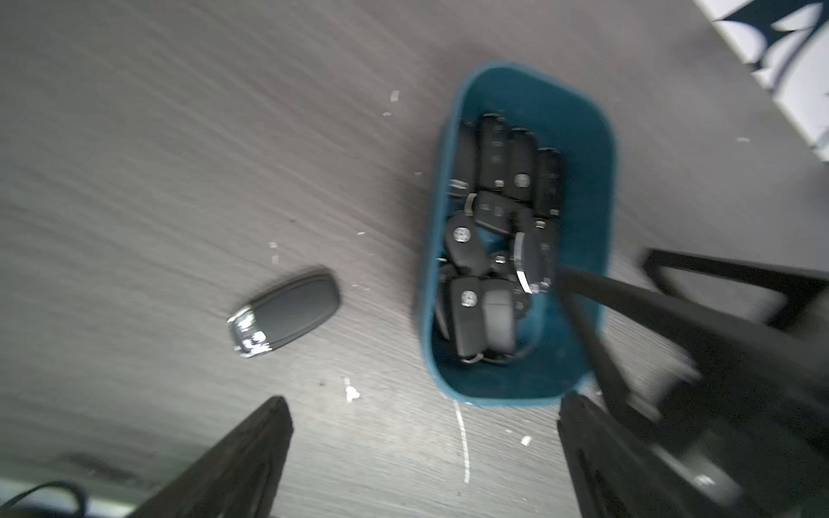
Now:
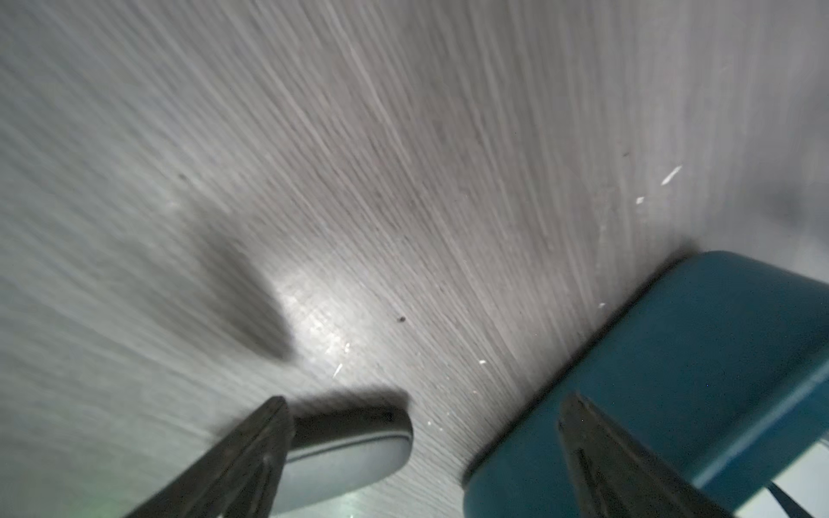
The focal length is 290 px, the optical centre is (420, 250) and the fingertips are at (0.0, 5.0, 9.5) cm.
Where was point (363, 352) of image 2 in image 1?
[283, 245]
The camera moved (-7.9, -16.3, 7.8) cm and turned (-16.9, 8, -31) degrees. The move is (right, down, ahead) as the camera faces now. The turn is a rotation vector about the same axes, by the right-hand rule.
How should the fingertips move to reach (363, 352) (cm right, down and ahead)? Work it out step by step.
Match in image 1: (283, 245)
Lens distortion: small
With the camera's turn undone = (283, 245) rotated by (16.9, -8, 31) degrees = (267, 60)
Parallax in y = 60 - 352 = -292 px
Pixels from centre = 60 - 250 = -190 px
Depth = (focal length * move down - pixels from centre * move ahead) / parallax = (290 * (-16.3) - (-190) * 7.8) / (-292) = (-4727 - (-1482)) / (-292) = -3245 / (-292) = 11.1 cm
Right of the camera: about -2.2 cm
Down from the camera: about 3.7 cm
Offset = (right, down, depth) - fingertips = (-2.2, 3.7, 11.1) - (0.0, 5.0, 9.5) = (-2.2, -1.3, 1.6) cm
Between the fingers? no
